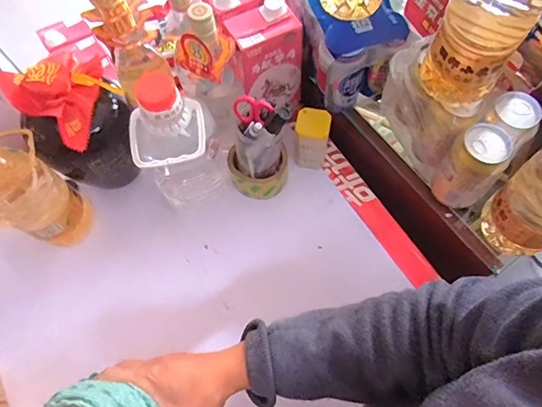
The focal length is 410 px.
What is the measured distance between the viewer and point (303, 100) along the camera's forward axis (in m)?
0.69

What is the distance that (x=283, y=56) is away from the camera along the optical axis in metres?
0.58

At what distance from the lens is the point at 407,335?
1.143 feet

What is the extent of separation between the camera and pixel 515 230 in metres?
0.47

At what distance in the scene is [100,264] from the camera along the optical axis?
2.095 feet

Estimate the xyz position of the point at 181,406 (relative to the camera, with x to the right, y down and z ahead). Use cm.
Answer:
(-7.7, 17.5, 36.0)

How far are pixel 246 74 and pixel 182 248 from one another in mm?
271

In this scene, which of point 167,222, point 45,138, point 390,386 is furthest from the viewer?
point 167,222

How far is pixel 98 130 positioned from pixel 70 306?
0.849 ft

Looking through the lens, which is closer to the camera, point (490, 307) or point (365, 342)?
point (490, 307)

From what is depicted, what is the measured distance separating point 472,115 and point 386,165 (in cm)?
15.6

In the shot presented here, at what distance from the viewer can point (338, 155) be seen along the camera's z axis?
2.262ft

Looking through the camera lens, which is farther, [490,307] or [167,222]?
[167,222]

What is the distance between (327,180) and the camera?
66.6cm

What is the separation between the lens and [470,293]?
13.39 inches

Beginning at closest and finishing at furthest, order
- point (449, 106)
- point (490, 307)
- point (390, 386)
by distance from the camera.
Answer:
point (490, 307) → point (390, 386) → point (449, 106)

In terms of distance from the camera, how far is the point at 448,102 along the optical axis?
18.79 inches

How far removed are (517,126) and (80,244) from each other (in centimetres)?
62.3

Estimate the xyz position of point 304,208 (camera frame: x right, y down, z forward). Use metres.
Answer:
(0.053, 0.007, 0.649)

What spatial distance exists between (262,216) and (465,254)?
29.9 centimetres

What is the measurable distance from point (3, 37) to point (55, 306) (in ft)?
6.92

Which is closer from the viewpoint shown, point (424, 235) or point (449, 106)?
point (449, 106)

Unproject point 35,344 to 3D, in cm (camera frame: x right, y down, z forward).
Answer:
(-32.9, 19.7, 59.6)
